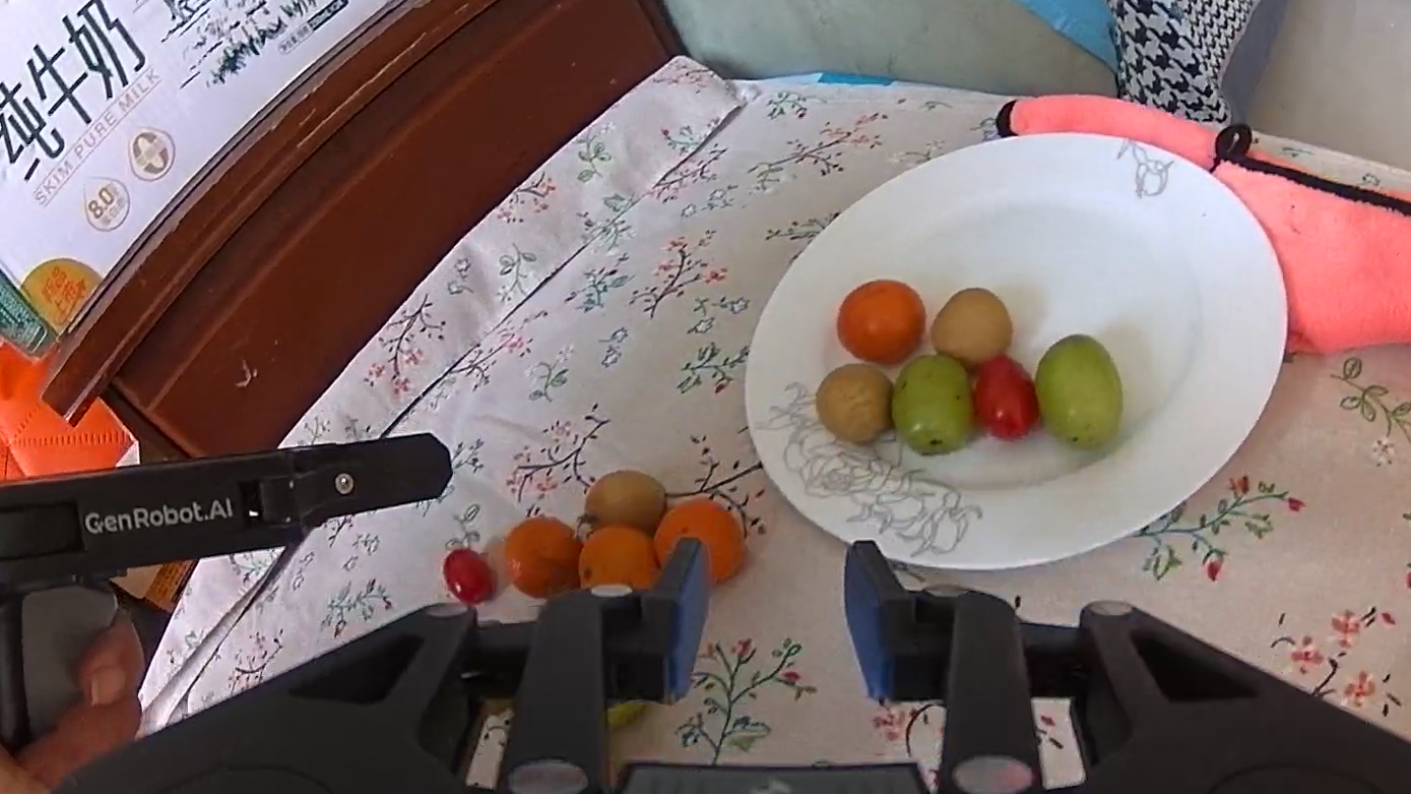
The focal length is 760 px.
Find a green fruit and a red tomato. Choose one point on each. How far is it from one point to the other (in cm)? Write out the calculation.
Green fruit: at (1075, 381), depth ≈ 21.9 cm
Red tomato: at (1002, 395), depth ≈ 23.6 cm
Difference in the image plane ≈ 1.9 cm
Depth difference = 23.6 − 21.9 = 1.7 cm
Distance = √(difference in the image plane² + depth difference²) = √(1.9² + 1.7²) = 2.5 cm
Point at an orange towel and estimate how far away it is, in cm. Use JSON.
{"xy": [1335, 239], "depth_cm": 21.1}
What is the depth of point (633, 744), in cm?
22.8
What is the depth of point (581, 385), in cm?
36.0
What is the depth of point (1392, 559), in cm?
16.7
